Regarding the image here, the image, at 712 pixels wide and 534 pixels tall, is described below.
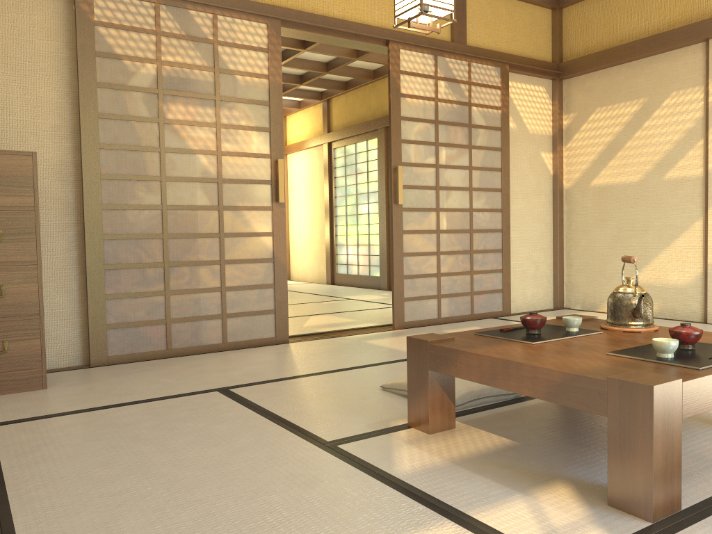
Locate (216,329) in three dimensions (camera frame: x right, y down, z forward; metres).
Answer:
(-0.93, 0.41, 4.10)

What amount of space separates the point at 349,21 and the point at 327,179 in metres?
5.10

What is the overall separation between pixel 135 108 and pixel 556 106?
3.99m

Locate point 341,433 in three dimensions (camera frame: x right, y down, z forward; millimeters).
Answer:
(-56, 624, 2312)

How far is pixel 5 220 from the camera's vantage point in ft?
9.82

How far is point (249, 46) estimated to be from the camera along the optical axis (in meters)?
4.16

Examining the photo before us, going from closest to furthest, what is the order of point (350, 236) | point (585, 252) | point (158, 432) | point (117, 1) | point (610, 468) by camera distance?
point (610, 468)
point (158, 432)
point (117, 1)
point (585, 252)
point (350, 236)

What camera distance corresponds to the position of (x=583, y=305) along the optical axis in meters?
5.92

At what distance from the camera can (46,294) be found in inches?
143

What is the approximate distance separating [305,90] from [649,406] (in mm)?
8703

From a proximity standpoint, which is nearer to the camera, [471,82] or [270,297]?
[270,297]

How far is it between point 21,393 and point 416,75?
11.8 ft

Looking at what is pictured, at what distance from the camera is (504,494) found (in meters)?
1.74

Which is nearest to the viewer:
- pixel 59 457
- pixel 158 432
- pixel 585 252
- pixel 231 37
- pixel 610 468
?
pixel 610 468

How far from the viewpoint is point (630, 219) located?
547 cm

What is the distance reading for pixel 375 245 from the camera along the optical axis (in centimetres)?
878

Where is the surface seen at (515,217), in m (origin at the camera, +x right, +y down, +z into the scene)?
(1.49, -0.47, 5.77)

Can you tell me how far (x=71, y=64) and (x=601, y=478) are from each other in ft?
11.6

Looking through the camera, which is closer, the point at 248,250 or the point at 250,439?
the point at 250,439

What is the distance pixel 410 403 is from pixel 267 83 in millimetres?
2728

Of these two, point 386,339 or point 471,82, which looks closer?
point 386,339

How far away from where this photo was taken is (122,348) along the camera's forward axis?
3778 millimetres

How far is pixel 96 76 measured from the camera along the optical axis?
3643 millimetres
